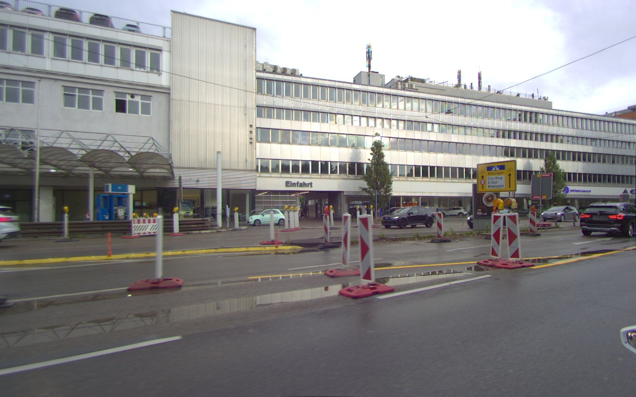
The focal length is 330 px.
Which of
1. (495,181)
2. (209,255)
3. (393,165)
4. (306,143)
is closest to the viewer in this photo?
(209,255)

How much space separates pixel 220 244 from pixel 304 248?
314cm

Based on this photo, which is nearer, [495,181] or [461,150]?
[495,181]

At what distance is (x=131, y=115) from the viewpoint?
28.9 metres

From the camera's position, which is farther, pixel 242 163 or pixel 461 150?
pixel 461 150

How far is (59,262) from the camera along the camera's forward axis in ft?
29.5

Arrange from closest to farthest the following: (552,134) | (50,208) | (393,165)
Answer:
(50,208) → (393,165) → (552,134)

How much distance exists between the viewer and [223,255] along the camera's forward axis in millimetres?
10841

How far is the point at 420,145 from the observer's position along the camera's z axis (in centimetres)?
4734

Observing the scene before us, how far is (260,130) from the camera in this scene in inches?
1638

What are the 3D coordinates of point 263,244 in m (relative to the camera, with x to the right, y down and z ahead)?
(-2.01, 1.47, 11.48)

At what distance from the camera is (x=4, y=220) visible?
40.5 ft

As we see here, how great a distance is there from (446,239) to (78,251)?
1304 cm

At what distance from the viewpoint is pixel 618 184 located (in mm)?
59252

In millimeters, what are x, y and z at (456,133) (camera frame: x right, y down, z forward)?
(20029, -9478, 47798)

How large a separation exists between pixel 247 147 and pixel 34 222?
67.8 feet

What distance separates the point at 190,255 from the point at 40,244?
735cm

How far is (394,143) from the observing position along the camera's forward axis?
4861 centimetres

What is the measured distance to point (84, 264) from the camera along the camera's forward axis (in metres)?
9.20

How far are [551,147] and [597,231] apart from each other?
45.9m

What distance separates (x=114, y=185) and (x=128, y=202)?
1576mm

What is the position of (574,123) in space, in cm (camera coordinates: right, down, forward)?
(4796, -1408, 6152)

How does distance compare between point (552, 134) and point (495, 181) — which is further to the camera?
point (552, 134)
